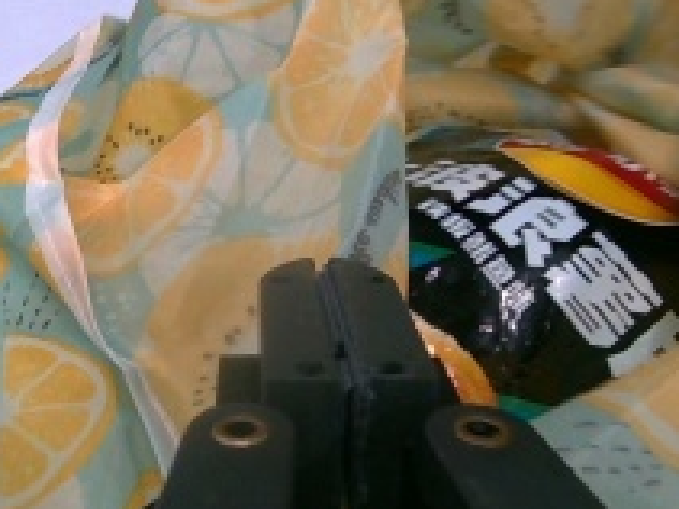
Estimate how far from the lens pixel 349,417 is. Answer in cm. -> About 8.0 centimetres
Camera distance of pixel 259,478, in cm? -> About 6.3 centimetres
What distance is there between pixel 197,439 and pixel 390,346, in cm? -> About 2.6 centimetres
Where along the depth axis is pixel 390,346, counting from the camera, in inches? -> About 3.3 inches
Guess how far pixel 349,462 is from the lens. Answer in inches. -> About 3.2 inches
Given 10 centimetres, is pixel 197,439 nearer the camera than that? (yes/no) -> Yes
